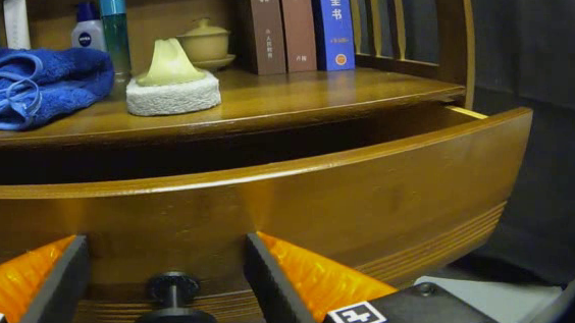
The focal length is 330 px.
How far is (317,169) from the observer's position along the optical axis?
0.152m

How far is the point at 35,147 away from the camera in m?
0.172

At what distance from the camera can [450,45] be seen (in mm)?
269

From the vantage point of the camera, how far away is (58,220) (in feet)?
0.387

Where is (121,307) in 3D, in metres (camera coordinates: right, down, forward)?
(-0.075, 0.090, 0.142)

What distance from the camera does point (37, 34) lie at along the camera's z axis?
391 mm

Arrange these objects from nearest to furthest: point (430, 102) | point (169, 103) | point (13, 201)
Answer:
point (13, 201)
point (169, 103)
point (430, 102)

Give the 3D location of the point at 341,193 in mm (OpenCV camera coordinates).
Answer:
(27, 18, 161)

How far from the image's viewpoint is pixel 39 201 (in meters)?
0.112

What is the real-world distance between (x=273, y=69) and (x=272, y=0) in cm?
9.7

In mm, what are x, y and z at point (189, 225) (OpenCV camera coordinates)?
(-41, 33, 139)

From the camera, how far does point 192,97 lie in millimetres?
225

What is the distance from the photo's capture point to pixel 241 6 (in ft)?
1.372

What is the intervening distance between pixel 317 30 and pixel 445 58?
0.563ft

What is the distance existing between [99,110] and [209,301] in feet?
0.652

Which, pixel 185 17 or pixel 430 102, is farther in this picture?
pixel 185 17

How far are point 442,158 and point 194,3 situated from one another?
467 mm

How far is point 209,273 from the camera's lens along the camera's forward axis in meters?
0.151

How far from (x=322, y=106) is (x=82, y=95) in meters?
0.204

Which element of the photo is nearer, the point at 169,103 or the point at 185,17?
the point at 169,103

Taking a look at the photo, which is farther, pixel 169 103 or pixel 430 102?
pixel 430 102

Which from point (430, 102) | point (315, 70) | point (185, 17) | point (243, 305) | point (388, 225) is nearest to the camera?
point (243, 305)
